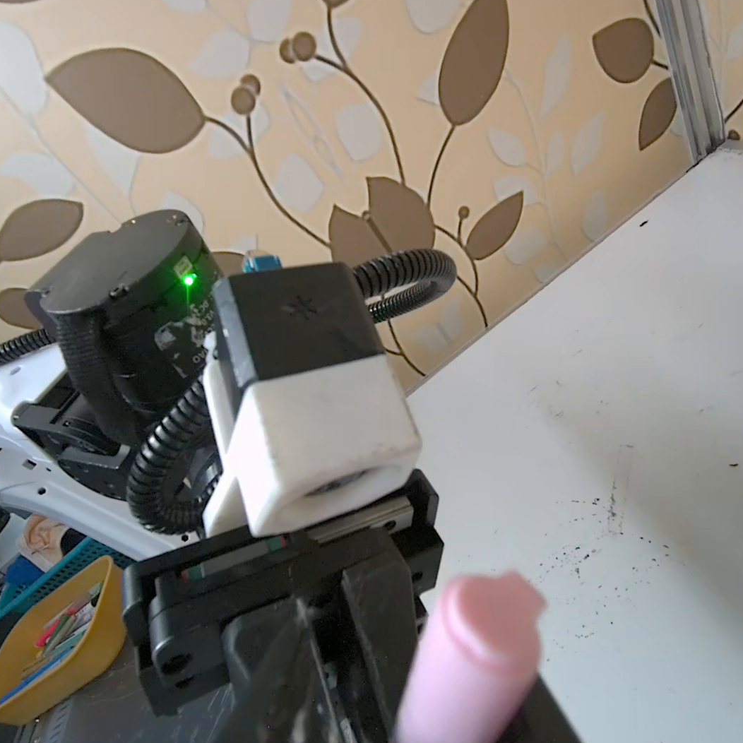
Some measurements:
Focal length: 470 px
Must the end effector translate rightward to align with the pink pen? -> yes
